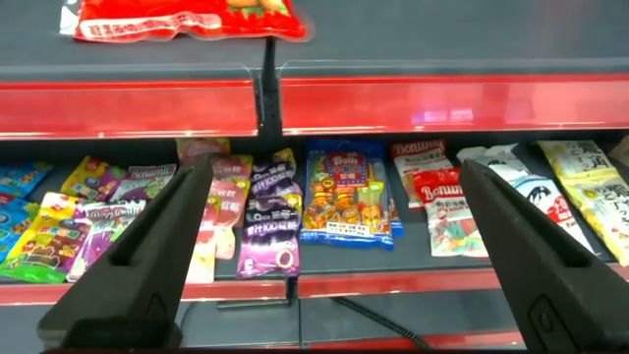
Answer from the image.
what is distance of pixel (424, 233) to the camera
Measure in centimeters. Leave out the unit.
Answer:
57.4
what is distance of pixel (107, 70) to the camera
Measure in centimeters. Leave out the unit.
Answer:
21.8
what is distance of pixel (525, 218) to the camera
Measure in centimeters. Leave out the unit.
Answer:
9.4
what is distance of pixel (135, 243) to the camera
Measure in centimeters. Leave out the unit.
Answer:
8.7
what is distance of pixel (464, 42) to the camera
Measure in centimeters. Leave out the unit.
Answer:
23.6
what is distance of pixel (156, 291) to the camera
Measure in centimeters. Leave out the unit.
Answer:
8.2
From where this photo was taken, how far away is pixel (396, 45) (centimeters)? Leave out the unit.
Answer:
23.3
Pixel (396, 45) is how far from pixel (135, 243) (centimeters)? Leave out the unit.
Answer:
21.6
